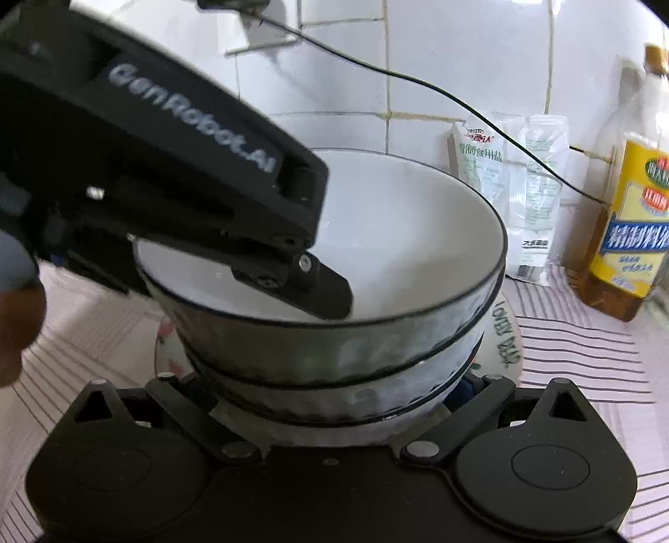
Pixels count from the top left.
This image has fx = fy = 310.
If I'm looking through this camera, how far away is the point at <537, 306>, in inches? ~8.9 inches
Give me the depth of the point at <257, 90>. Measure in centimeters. ~27.7 centimeters
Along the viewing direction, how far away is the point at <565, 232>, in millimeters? ~252 millimeters
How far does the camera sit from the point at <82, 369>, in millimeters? ~210 millimeters
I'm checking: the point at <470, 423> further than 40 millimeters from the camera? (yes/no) yes
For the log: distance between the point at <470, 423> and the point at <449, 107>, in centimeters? ~26.8 centimeters
